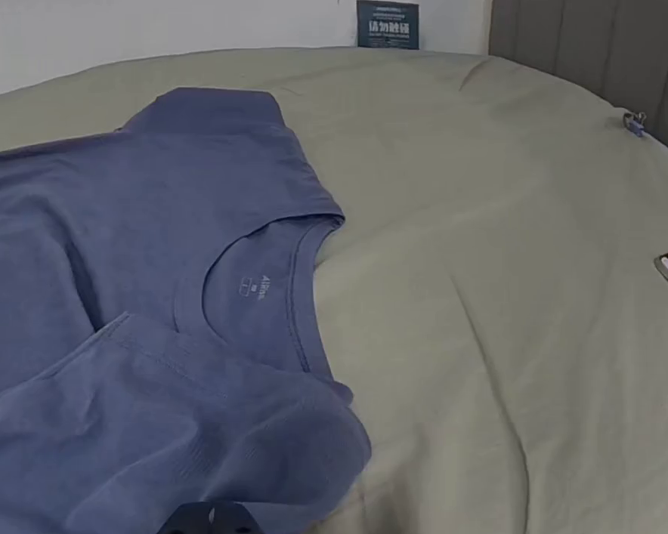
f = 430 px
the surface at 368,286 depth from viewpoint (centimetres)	28
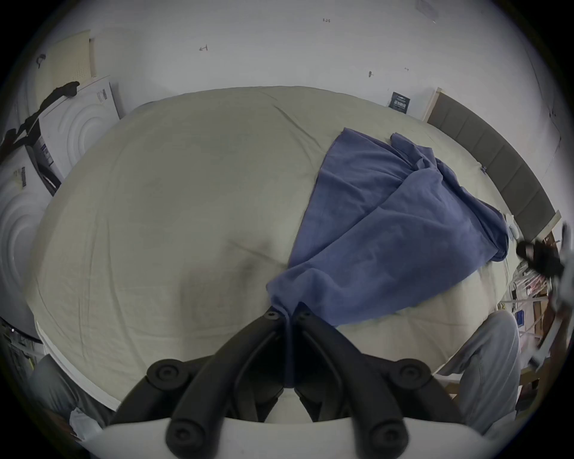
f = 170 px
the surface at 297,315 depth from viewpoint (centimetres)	9
